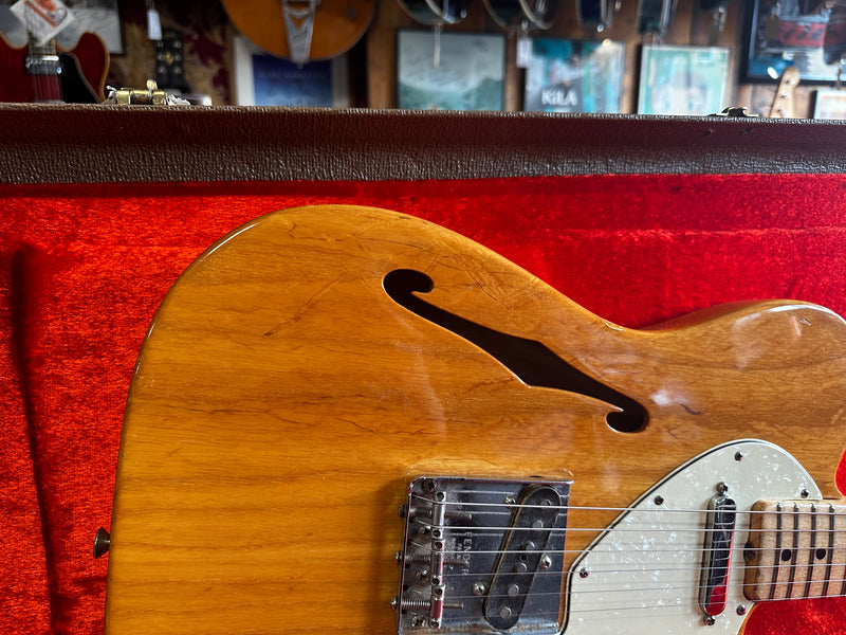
* **the spot at x=612, y=274 behind the f-hole located at x=515, y=351 (depth):** 8.2 cm.
* **greater camera distance (the spot at x=604, y=145, the spot at x=249, y=247):** The spot at x=604, y=145.
* **sensor-to-spot at x=809, y=174 distance:** 46.6 cm.
* **Distance (the spot at x=604, y=145, the f-hole located at x=515, y=351):** 15.9 cm.
* **distance between the spot at x=249, y=247 and the spot at x=612, y=274:** 23.8 cm.
